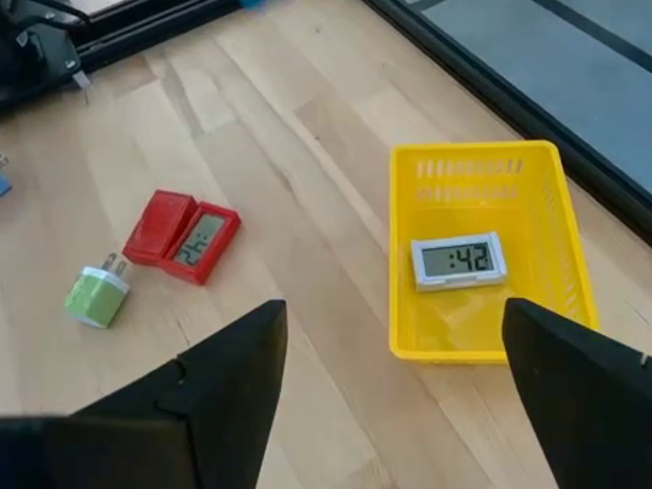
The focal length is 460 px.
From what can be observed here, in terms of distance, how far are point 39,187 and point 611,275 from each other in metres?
0.481

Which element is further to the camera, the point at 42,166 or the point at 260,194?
the point at 42,166

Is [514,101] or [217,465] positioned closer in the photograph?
[217,465]

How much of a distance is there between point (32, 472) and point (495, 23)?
2.060 meters

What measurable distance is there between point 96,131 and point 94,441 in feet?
1.587

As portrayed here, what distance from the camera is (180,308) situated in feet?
1.144

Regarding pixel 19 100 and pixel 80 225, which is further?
pixel 19 100

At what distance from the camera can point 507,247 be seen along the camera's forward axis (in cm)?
33.3

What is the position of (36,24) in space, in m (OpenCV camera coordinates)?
(-0.315, -0.240, 0.522)

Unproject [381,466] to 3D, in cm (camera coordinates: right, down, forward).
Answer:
(3.3, 13.2, 27.3)

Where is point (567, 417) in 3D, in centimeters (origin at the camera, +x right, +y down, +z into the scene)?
(4.2, 3.0, 7.8)

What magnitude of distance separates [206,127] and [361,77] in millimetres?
157

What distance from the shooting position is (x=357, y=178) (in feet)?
1.269

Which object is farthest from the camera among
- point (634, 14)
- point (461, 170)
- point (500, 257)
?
point (634, 14)

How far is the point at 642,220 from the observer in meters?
0.316

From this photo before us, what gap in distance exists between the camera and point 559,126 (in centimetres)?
36.1

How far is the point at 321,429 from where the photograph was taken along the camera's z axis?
0.290 metres

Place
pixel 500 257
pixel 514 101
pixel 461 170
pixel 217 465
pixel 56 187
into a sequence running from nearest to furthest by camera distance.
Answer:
pixel 217 465 → pixel 500 257 → pixel 461 170 → pixel 514 101 → pixel 56 187

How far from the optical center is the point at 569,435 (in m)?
0.077

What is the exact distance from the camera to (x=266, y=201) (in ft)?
1.274

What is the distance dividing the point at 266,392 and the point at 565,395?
0.178ft

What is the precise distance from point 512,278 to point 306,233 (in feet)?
0.520

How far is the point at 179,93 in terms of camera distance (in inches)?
18.79
